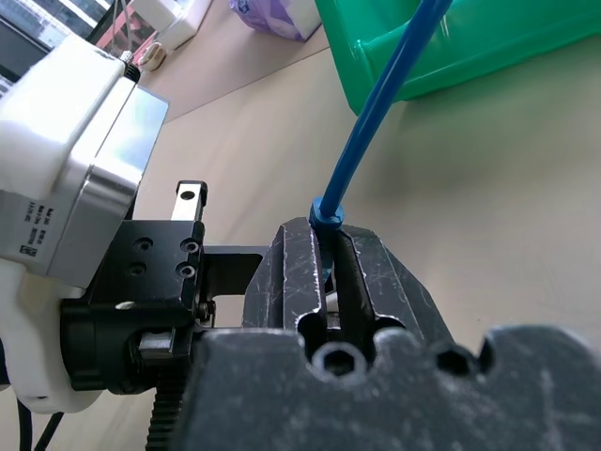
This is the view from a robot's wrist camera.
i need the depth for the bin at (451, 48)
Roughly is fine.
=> 14 centimetres.
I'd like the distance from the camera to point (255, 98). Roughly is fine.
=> 30 centimetres.
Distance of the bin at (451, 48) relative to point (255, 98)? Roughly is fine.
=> 18 centimetres.
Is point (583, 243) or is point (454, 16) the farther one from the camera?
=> Point (454, 16).
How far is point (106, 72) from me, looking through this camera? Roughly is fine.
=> 9 centimetres.
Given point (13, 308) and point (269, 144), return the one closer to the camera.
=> Point (13, 308).
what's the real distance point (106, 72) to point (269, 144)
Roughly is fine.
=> 16 centimetres.
